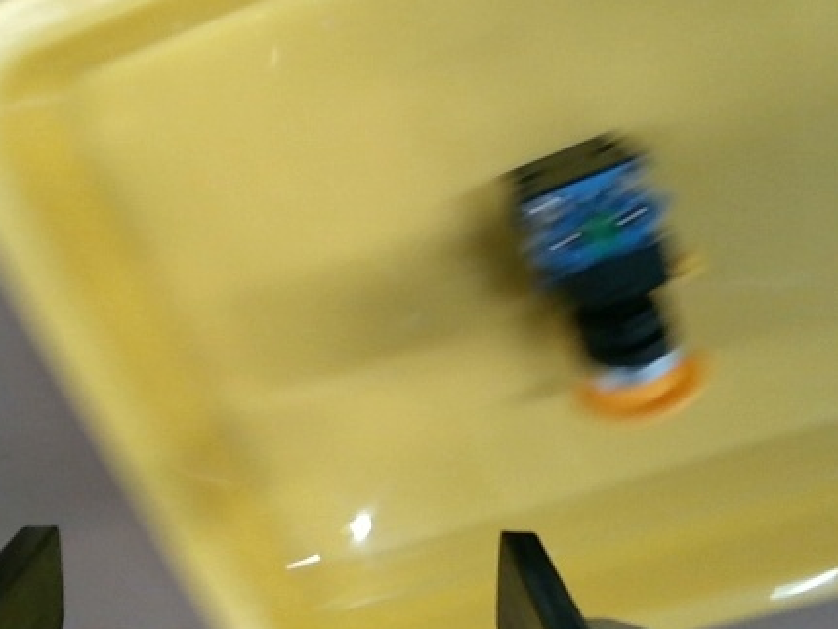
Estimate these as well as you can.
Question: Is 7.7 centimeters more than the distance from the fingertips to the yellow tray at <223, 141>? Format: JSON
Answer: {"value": false}

